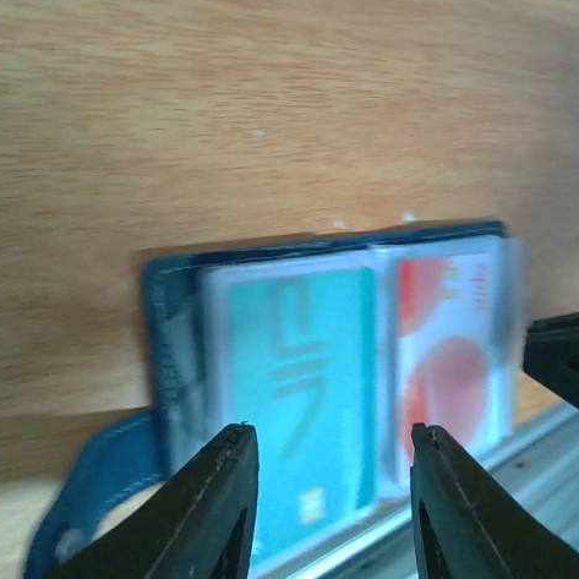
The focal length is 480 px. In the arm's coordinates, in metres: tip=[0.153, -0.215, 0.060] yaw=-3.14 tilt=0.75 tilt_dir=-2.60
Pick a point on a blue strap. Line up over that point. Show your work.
Blue strap: pixel (119, 463)
Spot straight below the gripper: (231, 391)
Error right in the image ≈ -0.027 m
Error up in the image ≈ -0.017 m
Image right, in the arm's axes = (cos(yaw), sin(yaw)) = (cos(-3.14), sin(-3.14)) = (-1.000, -0.002)
Image up, in the arm's axes = (-sin(yaw), cos(yaw)) = (0.002, -1.000)
Move = error right × image right + error up × image up = -0.027 × (-1.000, -0.002) + (-0.017) × (0.002, -1.000) = (0.027, 0.017) m
Goal = tip + move = (0.153, -0.215) + (0.027, 0.017) = (0.180, -0.198) m
Length of the move = √(0.027² + 0.017²) = 0.032 m
Lined up before moving (within 0.02 m)? 0.032 ≥ 0.02, so no
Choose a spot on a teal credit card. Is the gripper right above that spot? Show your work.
Teal credit card: pixel (293, 331)
Spot straight below the gripper: (231, 391)
Error right in the image ≈ 0.020 m
Error up in the image ≈ 0.014 m
Image right, in the arm's axes = (cos(yaw), sin(yaw)) = (cos(-3.14), sin(-3.14)) = (-1.000, -0.002)
Image up, in the arm's axes = (-sin(yaw), cos(yaw)) = (0.002, -1.000)
Move = error right × image right + error up × image up = 0.020 × (-1.000, -0.002) + 0.014 × (0.002, -1.000) = (-0.020, -0.014) m
Goal = tip + move = (0.153, -0.215) + (-0.020, -0.014) = (0.133, -0.229) m
Length of the move = √((-0.020)² + (-0.014)²) = 0.024 m
Lined up (within 0.02 m)? 0.024 ≥ 0.02, so no
